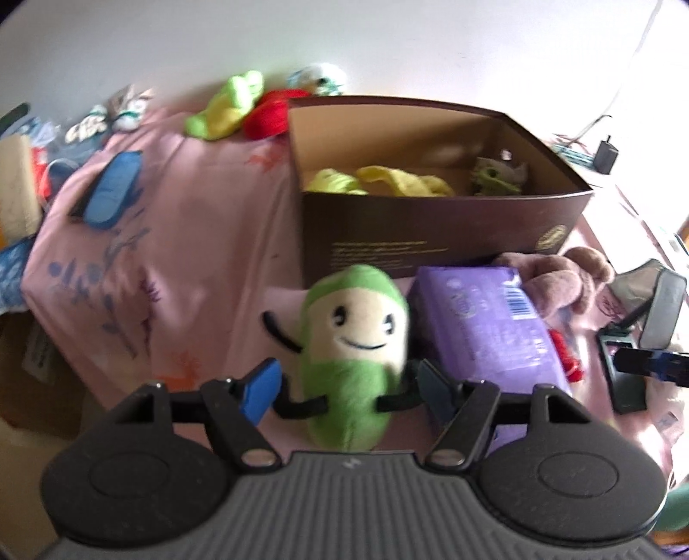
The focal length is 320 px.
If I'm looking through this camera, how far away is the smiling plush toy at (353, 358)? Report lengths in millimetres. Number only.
185

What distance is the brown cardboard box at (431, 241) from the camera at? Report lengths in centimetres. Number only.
26

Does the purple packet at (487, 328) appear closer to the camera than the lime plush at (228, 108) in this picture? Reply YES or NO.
YES

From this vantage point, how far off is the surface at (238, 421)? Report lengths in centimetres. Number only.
7

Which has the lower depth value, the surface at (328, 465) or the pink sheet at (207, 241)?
surface at (328, 465)

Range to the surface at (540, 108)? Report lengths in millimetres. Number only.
615

